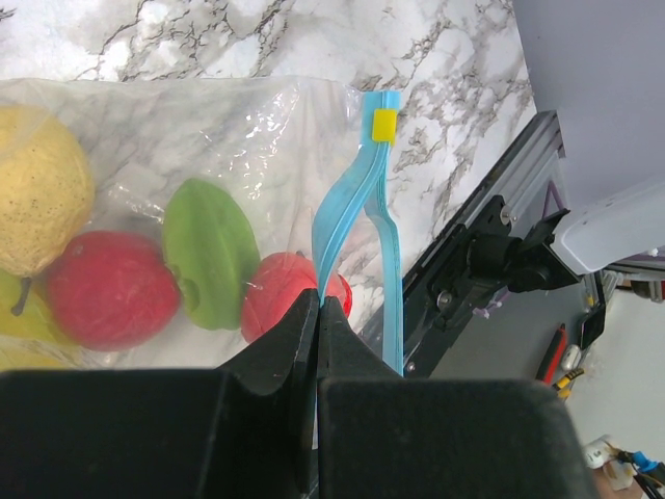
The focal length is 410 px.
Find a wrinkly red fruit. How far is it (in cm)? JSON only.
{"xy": [111, 290], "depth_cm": 23.5}
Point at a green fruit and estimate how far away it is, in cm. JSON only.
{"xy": [211, 252], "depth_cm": 24.7}
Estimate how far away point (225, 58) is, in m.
0.319
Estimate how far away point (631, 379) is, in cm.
233.8
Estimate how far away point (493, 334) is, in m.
0.648
